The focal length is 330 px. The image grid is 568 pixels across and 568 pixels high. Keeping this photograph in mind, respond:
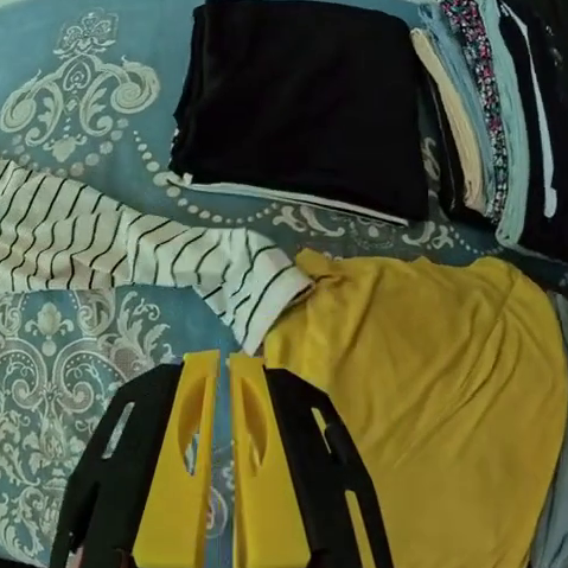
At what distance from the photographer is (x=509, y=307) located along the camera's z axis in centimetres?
33.0

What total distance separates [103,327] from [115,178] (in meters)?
0.196

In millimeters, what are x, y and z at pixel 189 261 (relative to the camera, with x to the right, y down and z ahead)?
(-94, -25, 331)

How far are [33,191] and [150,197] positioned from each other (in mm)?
156

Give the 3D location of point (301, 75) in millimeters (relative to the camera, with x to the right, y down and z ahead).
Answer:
(33, -281, 419)

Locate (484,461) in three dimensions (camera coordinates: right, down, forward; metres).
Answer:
(0.198, 0.152, 0.259)

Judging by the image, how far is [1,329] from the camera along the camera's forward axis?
1.078ft

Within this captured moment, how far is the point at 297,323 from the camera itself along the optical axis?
27.9 centimetres

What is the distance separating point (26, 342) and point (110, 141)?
0.950 feet

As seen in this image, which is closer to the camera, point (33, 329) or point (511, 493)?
point (511, 493)

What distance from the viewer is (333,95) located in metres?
0.428

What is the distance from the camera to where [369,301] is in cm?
28.3

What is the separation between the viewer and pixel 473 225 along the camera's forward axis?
0.465 meters

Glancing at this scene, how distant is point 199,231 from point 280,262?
0.339 ft

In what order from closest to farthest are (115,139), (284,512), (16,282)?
1. (284,512)
2. (16,282)
3. (115,139)

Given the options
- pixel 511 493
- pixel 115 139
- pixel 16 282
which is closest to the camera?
pixel 511 493

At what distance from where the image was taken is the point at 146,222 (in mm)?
355

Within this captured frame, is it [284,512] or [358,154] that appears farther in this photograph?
[358,154]

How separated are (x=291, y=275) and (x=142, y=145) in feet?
0.947

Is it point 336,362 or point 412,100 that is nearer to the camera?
point 336,362

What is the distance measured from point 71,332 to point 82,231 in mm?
124

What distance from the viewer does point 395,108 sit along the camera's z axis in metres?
0.450

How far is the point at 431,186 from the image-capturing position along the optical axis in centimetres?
46.5
